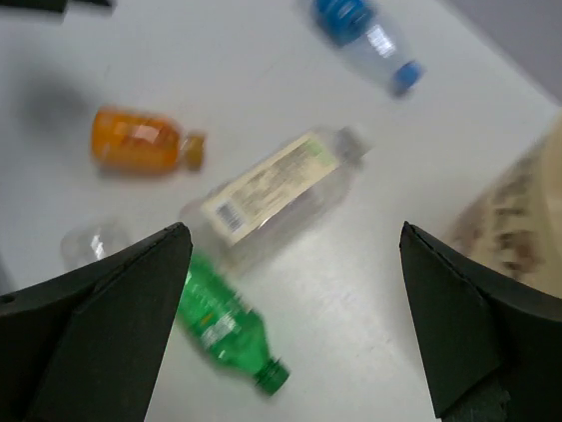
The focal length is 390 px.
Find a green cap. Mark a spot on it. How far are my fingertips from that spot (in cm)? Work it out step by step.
Where the fingertips would meet: pixel (295, 231), depth ≈ 14.9 cm
Green cap: pixel (273, 376), depth ≈ 36.7 cm
Forward = object depth - fingertip depth = 36.7 - 14.9 = 21.8 cm
Right of the fingertips ≈ -3.0 cm
Down from the fingertips ≈ 16.1 cm
Distance = √(forward² + right² + down²) = √(21.8² + (-3.0)² + 16.1²) = 27.3 cm
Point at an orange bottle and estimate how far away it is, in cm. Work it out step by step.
Location: (130, 141)
Opposite edges: (144, 172), (151, 114)
Apparent size = √((151 - 144)² + (172 - 114)²) = 58 px
True size ≈ 6.5 cm
Depth = focal length · true size / apparent size = 390 · 6.5 / 58 = 43.7 cm
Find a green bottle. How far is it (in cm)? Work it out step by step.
Location: (228, 327)
Opposite edges: (205, 349), (250, 308)
Apparent size = √((250 - 205)² + (349 - 308)²) = 61 px
True size ≈ 5.5 cm
Depth = focal length · true size / apparent size = 390 · 5.5 / 61 = 35.2 cm
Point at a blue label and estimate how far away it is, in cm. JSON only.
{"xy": [345, 12], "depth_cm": 52.0}
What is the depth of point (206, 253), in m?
0.444
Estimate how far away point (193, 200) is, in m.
0.466
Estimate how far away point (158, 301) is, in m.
0.118
